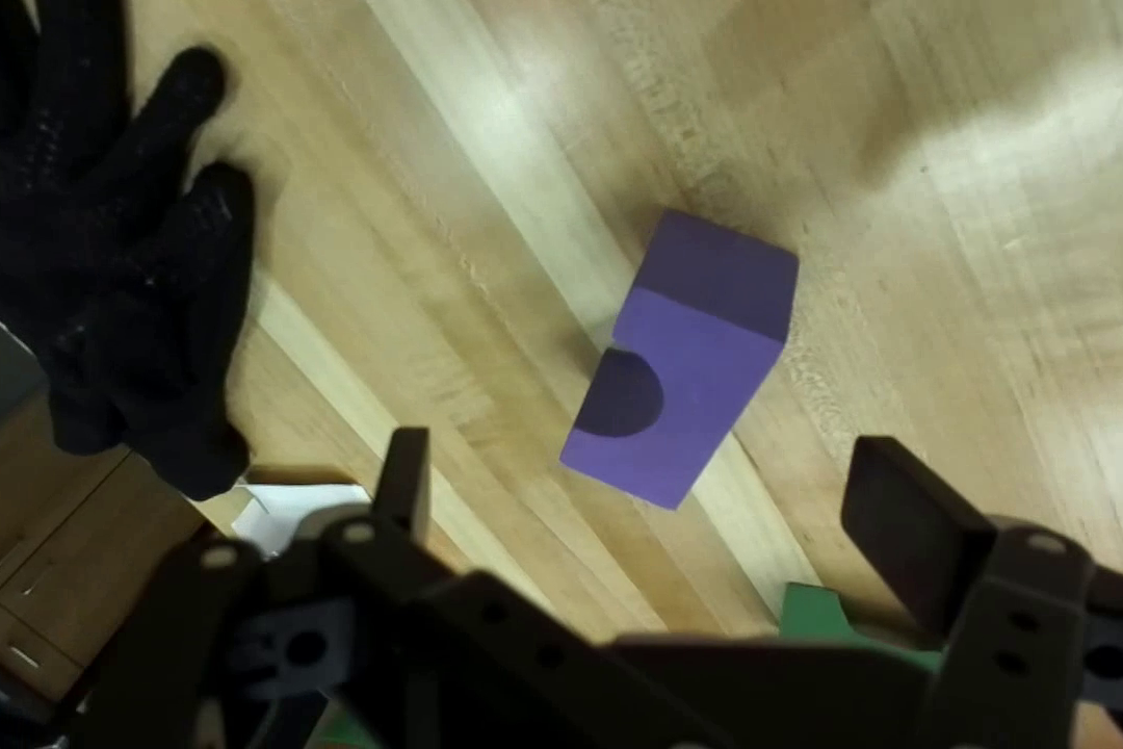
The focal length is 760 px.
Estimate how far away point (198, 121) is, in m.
0.236
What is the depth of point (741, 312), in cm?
18.0
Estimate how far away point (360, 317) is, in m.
0.286
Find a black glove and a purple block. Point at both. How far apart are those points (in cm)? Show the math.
Black glove: pixel (72, 194), depth ≈ 26.0 cm
Purple block: pixel (705, 313), depth ≈ 17.8 cm
Offset in the image plane ≈ 20.0 cm
Depth offset = 26.0 - 17.8 = 8.2 cm
Distance = √(offset in the image plane² + depth offset²) = √(20.0² + 8.2²) = 21.6 cm
